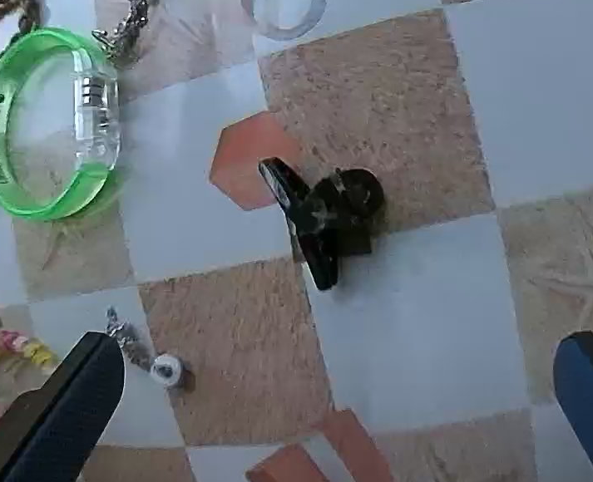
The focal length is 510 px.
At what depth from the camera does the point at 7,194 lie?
0.191m

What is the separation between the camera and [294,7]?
0.158 m

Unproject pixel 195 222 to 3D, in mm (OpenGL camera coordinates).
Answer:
(-35, 6, -175)

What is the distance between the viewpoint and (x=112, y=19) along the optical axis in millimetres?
179

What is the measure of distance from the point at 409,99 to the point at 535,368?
0.312 feet

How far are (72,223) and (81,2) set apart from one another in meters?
0.091

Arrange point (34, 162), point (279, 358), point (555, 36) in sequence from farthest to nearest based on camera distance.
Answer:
point (34, 162), point (279, 358), point (555, 36)

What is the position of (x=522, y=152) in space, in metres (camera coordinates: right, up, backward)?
(0.069, 0.026, -0.143)

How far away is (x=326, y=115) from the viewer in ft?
0.521

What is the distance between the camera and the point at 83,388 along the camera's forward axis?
0.310 ft

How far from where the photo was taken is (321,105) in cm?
15.9

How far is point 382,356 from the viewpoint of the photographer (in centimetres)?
16.1

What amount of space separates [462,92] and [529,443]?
0.388 ft

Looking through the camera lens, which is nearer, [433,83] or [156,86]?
[433,83]

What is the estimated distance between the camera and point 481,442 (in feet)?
0.507

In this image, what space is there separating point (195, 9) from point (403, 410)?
15.7 centimetres

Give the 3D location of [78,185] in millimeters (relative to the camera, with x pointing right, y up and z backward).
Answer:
(-79, 19, -173)

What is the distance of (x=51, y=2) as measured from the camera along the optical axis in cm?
18.7

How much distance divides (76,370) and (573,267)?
13.9 cm

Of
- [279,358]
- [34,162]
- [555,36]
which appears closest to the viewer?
[555,36]

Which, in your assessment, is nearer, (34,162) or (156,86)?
(156,86)

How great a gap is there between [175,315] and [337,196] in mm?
77
